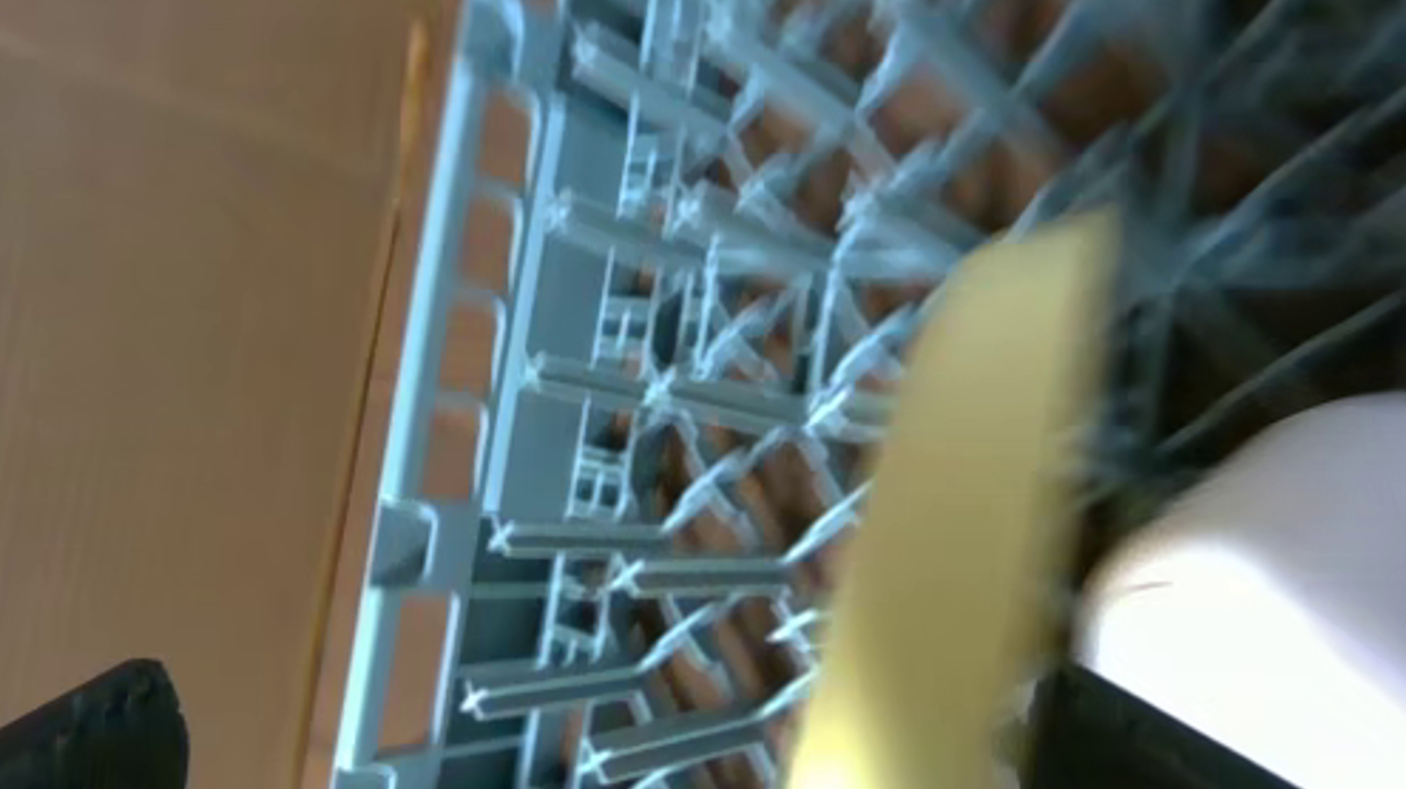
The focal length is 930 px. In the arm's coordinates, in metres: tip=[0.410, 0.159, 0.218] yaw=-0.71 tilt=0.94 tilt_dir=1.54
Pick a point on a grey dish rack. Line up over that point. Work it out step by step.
Grey dish rack: pixel (674, 276)
Spot straight below the gripper: (1082, 649)
Offset right in the image: about -0.131 m
Offset up in the image: about 0.135 m
Image right, in the arm's axes = (cos(yaw), sin(yaw)) = (cos(-0.71), sin(-0.71)) = (0.758, -0.652)
Image up, in the arm's axes = (-sin(yaw), cos(yaw)) = (0.652, 0.758)
Move = offset right * image right + offset up * image up = -0.131 * (0.758, -0.652) + 0.135 * (0.652, 0.758) = (-0.011, 0.188) m
Target = tip + move = (0.410, 0.159) + (-0.011, 0.188) = (0.399, 0.347) m
Length of the move = sqrt((-0.011)^2 + 0.188^2) = 0.188 m
Lined up already (within 0.02 m)? 0.188 >= 0.02, so no
